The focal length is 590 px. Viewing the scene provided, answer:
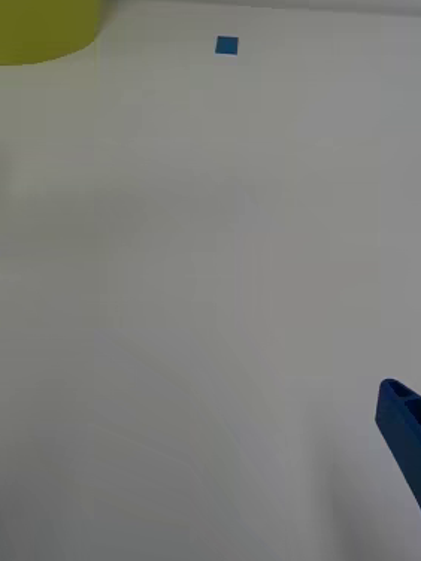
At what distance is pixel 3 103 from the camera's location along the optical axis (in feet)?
1.307

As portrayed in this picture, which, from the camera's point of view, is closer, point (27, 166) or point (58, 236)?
point (58, 236)

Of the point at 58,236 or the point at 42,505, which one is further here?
the point at 58,236

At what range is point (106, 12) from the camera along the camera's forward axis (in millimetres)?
537

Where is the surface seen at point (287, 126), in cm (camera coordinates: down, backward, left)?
(-10.7, -40.3, -5.3)

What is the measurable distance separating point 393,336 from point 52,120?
0.259 meters

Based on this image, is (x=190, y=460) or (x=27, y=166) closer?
(x=190, y=460)

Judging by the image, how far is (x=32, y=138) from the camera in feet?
1.209

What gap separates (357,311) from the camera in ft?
0.927

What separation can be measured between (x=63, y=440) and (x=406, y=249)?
0.658 ft

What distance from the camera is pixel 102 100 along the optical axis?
1.352 ft

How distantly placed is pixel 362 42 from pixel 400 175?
8.47 inches

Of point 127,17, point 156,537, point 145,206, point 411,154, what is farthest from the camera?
point 127,17

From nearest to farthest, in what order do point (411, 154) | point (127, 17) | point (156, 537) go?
point (156, 537) < point (411, 154) < point (127, 17)

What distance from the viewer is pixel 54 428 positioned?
0.223 metres

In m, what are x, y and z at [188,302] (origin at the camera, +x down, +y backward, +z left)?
(0.010, -0.277, 0.010)

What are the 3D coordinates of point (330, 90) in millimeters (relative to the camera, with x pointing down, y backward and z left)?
(-146, -449, -92)

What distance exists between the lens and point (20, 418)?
225mm

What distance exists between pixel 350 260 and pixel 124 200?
0.126 metres

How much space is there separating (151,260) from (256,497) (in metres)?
0.128

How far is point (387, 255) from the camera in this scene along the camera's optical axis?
0.313m

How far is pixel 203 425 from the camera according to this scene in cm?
23.1

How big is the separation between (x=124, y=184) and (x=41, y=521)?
0.198 meters
